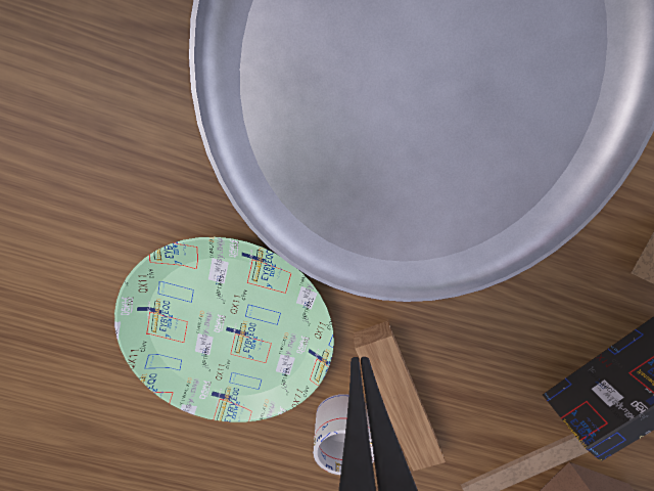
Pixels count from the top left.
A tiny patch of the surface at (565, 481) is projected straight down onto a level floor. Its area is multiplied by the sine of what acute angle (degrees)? 0 deg
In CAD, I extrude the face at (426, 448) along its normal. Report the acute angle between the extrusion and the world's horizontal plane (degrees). 90 deg
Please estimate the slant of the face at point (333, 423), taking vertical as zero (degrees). 1 deg
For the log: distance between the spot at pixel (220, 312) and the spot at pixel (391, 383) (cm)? 13 cm
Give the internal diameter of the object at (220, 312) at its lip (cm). 14 cm
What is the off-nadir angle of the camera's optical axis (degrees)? 20 deg
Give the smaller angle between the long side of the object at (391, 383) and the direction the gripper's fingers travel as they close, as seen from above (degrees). 69 deg
